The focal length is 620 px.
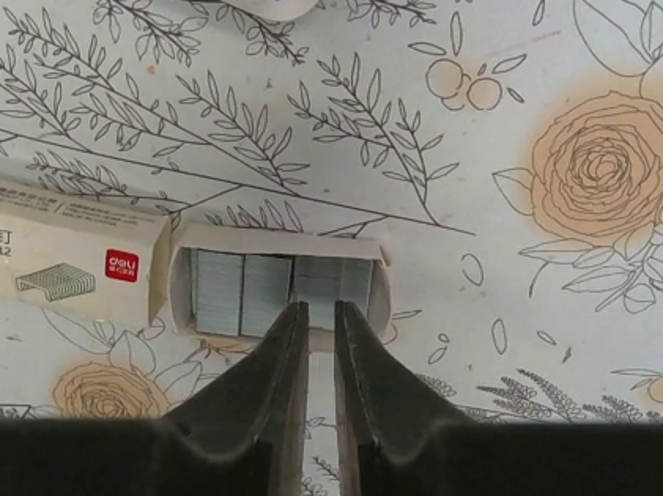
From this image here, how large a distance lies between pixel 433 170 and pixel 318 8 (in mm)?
49

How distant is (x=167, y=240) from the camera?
16.9 cm

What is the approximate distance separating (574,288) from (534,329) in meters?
0.017

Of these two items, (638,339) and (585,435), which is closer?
(585,435)

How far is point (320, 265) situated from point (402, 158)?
35 mm

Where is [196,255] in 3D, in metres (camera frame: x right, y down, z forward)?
(-0.036, 0.002, 0.166)

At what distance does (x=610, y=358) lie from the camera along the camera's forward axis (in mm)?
184

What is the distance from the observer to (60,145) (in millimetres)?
165

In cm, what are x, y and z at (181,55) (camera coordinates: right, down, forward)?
(-3.7, -4.7, 15.1)

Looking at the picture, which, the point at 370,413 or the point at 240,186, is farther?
the point at 240,186

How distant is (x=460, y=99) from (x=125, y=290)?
0.099m

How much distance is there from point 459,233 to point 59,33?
0.375 feet

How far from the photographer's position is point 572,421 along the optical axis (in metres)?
0.197

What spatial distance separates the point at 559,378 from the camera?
0.189 meters

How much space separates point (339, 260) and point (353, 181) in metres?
0.021

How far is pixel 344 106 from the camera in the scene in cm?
15.4

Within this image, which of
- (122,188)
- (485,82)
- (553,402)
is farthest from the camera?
(553,402)

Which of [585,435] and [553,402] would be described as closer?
[585,435]

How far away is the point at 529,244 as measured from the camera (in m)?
0.168

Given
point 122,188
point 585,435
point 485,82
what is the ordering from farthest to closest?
point 122,188 → point 485,82 → point 585,435

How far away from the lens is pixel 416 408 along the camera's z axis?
84mm

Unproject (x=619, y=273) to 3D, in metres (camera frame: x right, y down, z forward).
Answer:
(0.079, 0.007, 0.170)

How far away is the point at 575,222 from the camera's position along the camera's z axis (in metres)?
0.164
